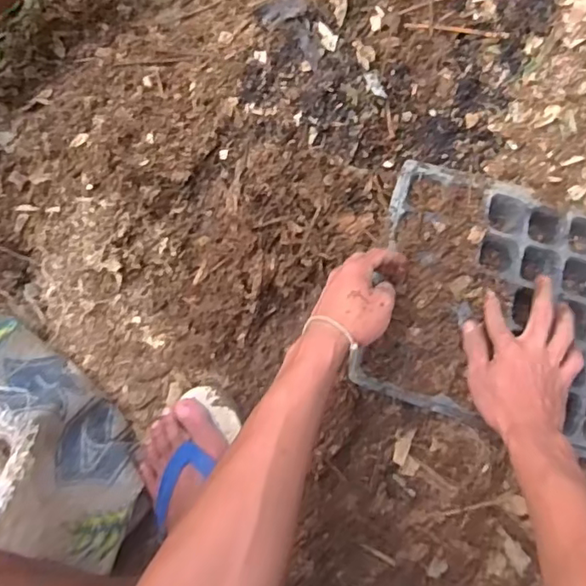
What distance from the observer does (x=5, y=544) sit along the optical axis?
490mm

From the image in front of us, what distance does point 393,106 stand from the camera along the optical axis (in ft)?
2.143

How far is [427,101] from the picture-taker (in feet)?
2.114

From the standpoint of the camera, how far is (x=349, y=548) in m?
0.681

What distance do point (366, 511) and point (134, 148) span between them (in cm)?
49.1

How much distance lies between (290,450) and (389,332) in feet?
0.801

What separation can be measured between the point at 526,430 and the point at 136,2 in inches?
31.37

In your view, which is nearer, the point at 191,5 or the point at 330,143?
the point at 330,143

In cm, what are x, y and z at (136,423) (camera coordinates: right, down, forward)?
(-18.2, 14.2, 71.7)

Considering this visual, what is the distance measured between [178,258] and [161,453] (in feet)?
0.707

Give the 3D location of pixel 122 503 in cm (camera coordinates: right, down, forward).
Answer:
(-16.8, 20.1, 63.0)

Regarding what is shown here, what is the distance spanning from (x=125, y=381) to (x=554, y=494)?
48.9 centimetres

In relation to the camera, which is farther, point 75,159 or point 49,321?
point 49,321

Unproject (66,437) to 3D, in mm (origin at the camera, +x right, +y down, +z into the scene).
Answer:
(-236, 141, 647)

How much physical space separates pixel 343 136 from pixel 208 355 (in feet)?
1.018

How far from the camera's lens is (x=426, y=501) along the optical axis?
2.207 ft

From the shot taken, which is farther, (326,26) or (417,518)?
(417,518)

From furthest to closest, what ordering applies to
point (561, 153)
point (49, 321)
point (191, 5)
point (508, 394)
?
point (191, 5) > point (49, 321) > point (561, 153) > point (508, 394)

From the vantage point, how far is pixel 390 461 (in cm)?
68.0

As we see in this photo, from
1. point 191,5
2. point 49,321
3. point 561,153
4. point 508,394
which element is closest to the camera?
point 508,394

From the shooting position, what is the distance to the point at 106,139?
602 mm

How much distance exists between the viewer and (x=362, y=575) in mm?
679

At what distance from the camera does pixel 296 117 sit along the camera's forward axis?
23.83 inches
